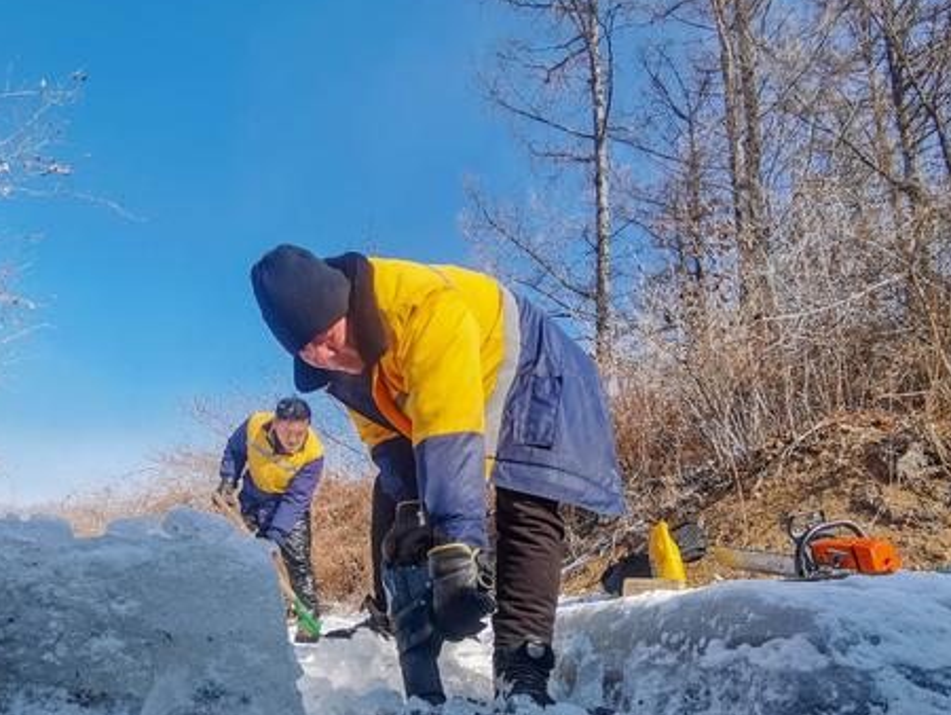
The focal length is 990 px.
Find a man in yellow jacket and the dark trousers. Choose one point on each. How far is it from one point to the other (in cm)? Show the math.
Man in yellow jacket: at (455, 441), depth ≈ 219.5 cm
Dark trousers: at (514, 563), depth ≈ 244.2 cm
Gap in the image plane ≈ 32.6 cm
Depth gap = 244.2 − 219.5 = 24.7 cm
Distance = √(gap in the image plane² + depth gap²) = √(32.6² + 24.7²) = 40.9 cm
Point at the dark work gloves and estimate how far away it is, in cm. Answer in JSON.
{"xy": [461, 589], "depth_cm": 212.2}
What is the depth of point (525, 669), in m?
2.300
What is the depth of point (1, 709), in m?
1.366
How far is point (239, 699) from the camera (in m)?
1.516
